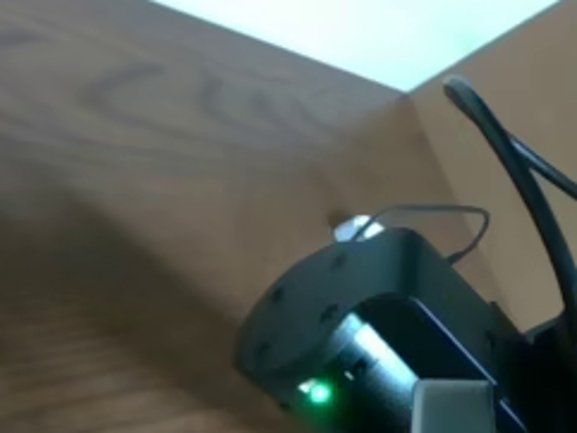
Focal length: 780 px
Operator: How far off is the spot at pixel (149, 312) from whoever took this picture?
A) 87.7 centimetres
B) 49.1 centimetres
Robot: B) 49.1 centimetres
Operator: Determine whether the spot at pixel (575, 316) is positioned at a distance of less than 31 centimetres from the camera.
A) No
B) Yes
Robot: B) Yes
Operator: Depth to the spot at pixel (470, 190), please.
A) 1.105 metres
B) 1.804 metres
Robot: A) 1.105 metres
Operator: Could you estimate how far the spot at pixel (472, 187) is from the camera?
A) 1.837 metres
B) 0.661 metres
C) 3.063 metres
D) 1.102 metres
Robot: D) 1.102 metres
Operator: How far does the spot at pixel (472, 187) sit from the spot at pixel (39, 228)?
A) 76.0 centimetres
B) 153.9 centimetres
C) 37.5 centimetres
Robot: A) 76.0 centimetres
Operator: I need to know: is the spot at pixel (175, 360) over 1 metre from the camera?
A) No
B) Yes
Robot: A) No
